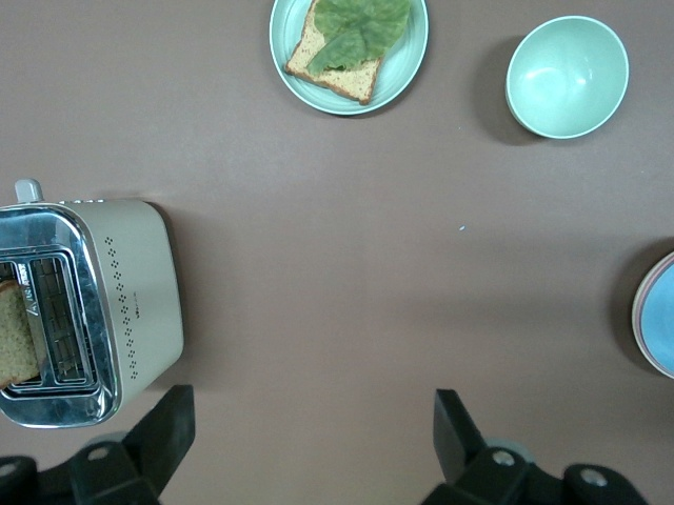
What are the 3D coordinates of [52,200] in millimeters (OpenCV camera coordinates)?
(-424, -83, 595)

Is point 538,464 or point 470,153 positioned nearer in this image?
point 470,153

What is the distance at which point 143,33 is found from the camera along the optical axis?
0.548m

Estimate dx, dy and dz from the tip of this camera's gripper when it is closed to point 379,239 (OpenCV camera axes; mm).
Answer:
(65, -87, 401)

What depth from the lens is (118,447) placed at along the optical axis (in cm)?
11.1

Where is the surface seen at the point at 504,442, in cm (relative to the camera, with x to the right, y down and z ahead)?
(23.9, 27.0, 58.9)

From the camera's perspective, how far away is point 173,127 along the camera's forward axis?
56.5 cm

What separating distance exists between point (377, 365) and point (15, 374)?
436 millimetres

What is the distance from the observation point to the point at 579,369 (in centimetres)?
57.0

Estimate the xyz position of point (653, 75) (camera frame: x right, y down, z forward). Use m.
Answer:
(0.391, -0.227, 0.506)

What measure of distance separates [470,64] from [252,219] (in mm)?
354

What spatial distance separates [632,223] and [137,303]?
2.090 ft

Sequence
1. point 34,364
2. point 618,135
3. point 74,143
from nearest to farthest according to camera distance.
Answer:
point 34,364 < point 618,135 < point 74,143

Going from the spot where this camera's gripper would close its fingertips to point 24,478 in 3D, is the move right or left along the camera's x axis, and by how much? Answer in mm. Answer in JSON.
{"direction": "left", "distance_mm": 66}

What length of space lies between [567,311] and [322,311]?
0.339 m

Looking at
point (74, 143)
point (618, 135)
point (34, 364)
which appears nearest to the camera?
point (34, 364)

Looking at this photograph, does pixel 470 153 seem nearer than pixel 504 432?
Yes

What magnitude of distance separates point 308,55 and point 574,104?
1.118 ft

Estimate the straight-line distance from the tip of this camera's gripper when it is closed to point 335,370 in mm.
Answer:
449

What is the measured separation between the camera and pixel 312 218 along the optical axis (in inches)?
22.38

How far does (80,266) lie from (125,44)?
32.8 centimetres

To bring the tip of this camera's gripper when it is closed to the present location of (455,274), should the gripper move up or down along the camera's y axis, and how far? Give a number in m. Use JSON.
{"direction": "up", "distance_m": 0.039}

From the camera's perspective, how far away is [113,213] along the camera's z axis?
48.2 centimetres

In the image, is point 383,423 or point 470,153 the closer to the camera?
point 470,153

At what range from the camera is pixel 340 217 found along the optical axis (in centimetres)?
56.5

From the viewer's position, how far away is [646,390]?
56.7 cm

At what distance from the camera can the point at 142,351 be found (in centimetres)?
48.9
